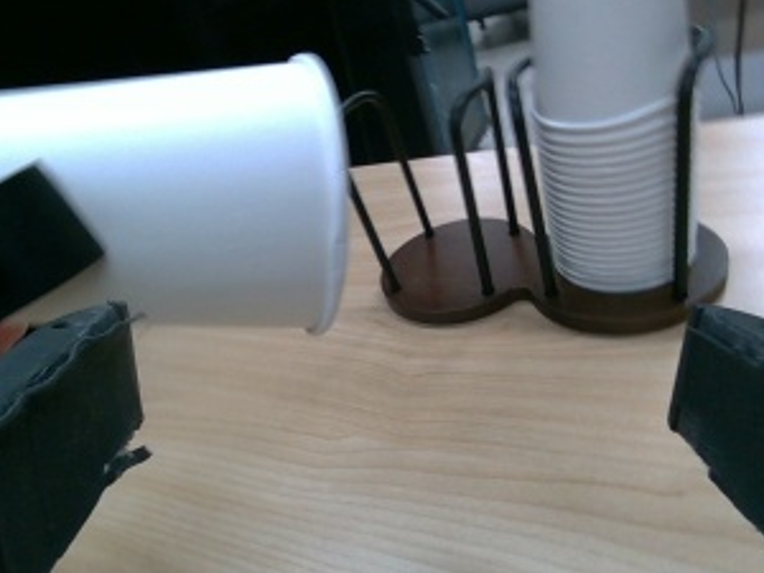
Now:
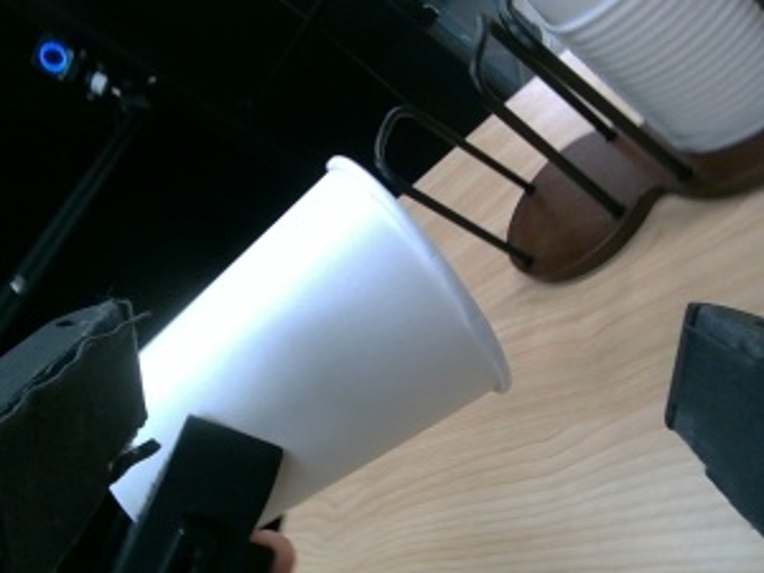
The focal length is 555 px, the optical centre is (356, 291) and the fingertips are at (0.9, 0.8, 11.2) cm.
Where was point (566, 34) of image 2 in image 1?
[543, 126]
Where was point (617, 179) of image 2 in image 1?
[501, 266]
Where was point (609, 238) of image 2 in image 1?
[469, 307]
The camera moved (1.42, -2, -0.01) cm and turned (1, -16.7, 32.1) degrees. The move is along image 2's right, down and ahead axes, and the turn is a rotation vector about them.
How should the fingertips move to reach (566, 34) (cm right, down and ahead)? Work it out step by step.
Match in image 1: (543, 126)
Lens distortion: small
Without the rotation = (543, 126) rotated by (-1, 16.7, -32.1) degrees = (600, -13)
Parallax in y = -13 − 34 = -47 px
Pixels from centre = -13 − 291 = -304 px
Depth = (focal length × move down − pixels from centre × move ahead) ÷ parallax = (555 × (-2) − (-304) × (-0.01)) ÷ (-47) = (-1110 − 3.04) ÷ (-47) = -1113.04 ÷ (-47) = 23.7 cm
Right of the camera = (x − centre x) × depth ÷ focal length = (566 − 356) × 23.7 ÷ 555 = 9.0 cm
Down from the camera = (y − centre y) × depth ÷ focal length = (34 − 291) × 23.7 ÷ 555 = -11.0 cm
From the fingertips = (right, down, depth) − fingertips = (9.0, -11.0, 23.7) − (0.9, 0.8, 11.2) = (8.1, -11.8, 12.5) cm
Would closing now pinch that exact spot? no
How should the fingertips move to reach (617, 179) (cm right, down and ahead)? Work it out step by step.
Match in image 1: (501, 266)
Lens distortion: small
Without the rotation = (501, 266) rotated by (-1, 16.7, -32.1) degrees = (645, 143)
Parallax in y = 143 − 179 = -36 px
Pixels from centre = 143 − 291 = -148 px
Depth = (focal length × move down − pixels from centre × move ahead) ÷ parallax = (555 × (-2) − (-148) × (-0.01)) ÷ (-36) = (-1110 − 1.48) ÷ (-36) = -1111.48 ÷ (-36) = 30.9 cm
Right of the camera = (x − centre x) × depth ÷ focal length = (617 − 356) × 30.9 ÷ 555 = 14.5 cm
Down from the camera = (y − centre y) × depth ÷ focal length = (179 − 291) × 30.9 ÷ 555 = -6.2 cm
From the fingertips = (right, down, depth) − fingertips = (14.5, -6.2, 30.9) − (0.9, 0.8, 11.2) = (13.6, -7.0, 19.7) cm
Would closing now pinch that exact spot? no
